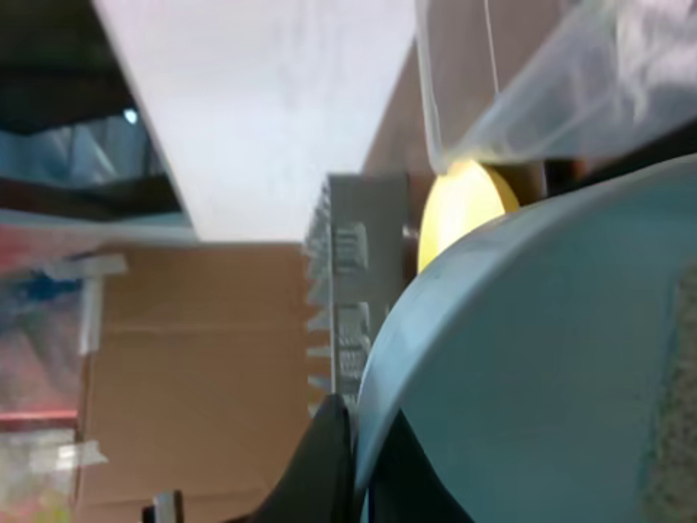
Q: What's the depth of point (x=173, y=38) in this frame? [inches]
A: The depth is 22.1 in.
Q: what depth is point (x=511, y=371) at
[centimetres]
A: It's 12.1 cm away.
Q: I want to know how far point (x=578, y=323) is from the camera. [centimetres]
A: The camera is 11.9 cm from point (x=578, y=323).
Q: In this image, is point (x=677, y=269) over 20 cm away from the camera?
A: No.
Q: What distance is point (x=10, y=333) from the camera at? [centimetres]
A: 116.0 cm.
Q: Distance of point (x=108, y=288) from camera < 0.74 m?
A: No.
